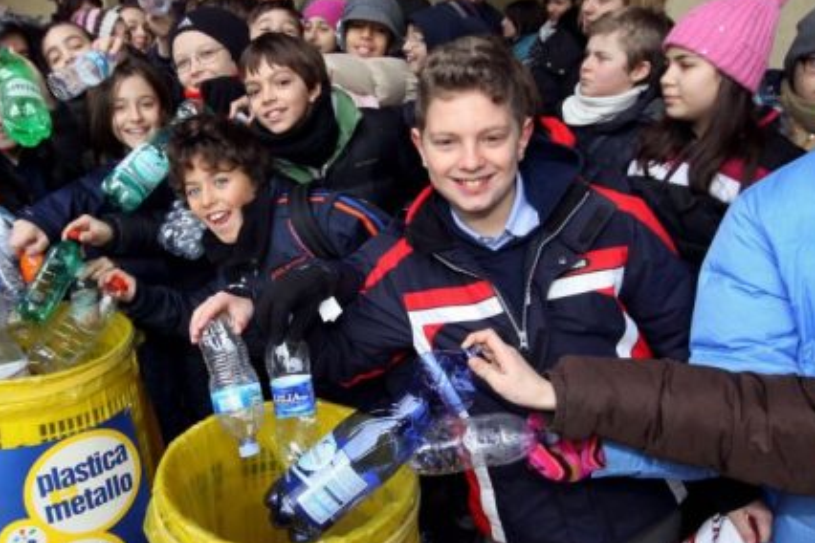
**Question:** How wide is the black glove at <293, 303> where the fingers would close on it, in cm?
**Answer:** roughly 8.2cm

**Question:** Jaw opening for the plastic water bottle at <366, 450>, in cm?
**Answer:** roughly 9.0cm

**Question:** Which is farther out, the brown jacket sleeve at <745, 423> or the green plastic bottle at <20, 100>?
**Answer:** the green plastic bottle

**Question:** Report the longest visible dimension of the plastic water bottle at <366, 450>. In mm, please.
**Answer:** roughly 303mm

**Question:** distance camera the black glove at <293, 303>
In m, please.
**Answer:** roughly 1.111m

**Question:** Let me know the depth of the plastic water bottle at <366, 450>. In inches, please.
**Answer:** roughly 37.4in

